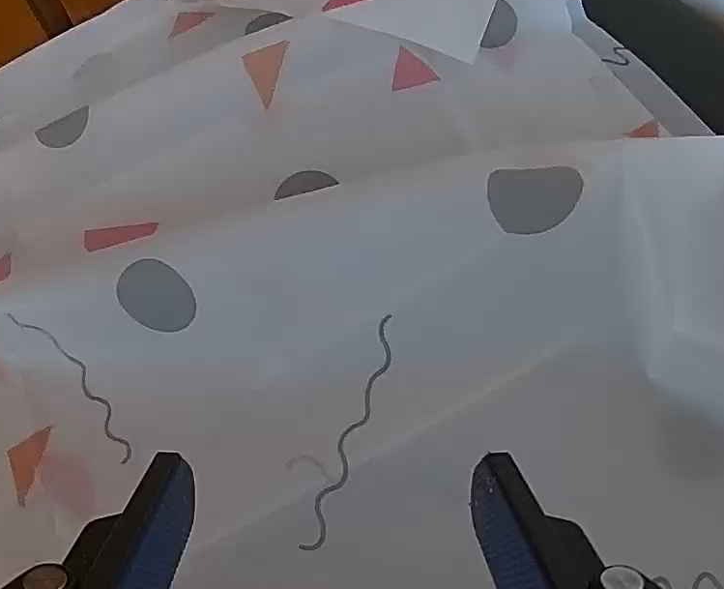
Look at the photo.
* **further back: pixel (583, 581) or pixel (343, 476):** Pixel (343, 476)
* **pixel (161, 162) depth (from camera):** 27.0 centimetres
* **depth to pixel (707, 283):** 17.2 centimetres
* **pixel (674, 411) depth value:** 18.4 centimetres
* **pixel (530, 75) distance from viewpoint:** 27.7 centimetres
